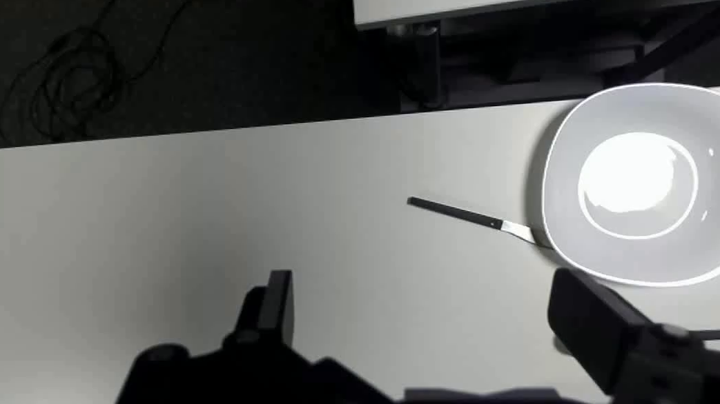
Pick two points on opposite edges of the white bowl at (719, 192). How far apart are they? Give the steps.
Real size ~ 21.8 cm
Opposite edges: (656, 83), (656, 287)
Apparent size = 287 - 83 = 204 px
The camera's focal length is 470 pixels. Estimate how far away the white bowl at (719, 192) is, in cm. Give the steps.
Distance = focal length * real size / apparent size = 470 * 21.8 / 204 = 50.2 cm
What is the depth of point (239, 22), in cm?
138.6
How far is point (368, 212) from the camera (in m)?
0.61
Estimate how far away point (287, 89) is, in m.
1.37
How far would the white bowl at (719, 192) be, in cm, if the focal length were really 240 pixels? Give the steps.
Distance = focal length * real size / apparent size = 240 * 21.8 / 204 = 25.6 cm
